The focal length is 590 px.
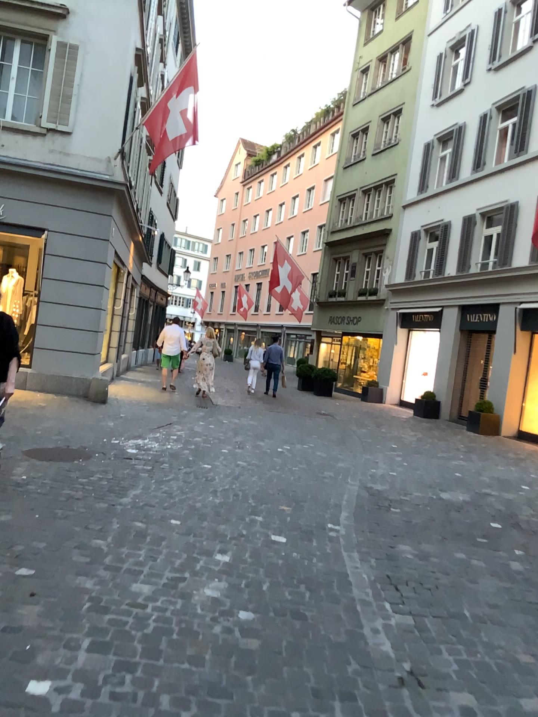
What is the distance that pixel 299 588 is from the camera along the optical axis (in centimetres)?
342

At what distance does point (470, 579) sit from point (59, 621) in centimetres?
268

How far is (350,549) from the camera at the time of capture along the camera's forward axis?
4.30 metres

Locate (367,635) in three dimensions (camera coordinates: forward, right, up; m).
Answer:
(2.96, 0.49, -1.42)

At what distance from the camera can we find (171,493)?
4.98 metres

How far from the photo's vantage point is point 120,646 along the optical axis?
2.47 m

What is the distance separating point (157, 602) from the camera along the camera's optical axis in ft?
9.61

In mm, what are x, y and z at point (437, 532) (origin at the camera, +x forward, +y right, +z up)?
(4996, 1422, -1526)

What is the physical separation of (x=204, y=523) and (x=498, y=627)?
204cm

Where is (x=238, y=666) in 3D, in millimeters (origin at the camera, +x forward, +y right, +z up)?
(2479, -124, -1318)

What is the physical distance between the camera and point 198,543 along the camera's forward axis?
12.7 ft

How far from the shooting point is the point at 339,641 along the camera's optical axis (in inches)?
113

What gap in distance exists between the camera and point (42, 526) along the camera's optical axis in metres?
3.74

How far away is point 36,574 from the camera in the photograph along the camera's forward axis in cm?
303
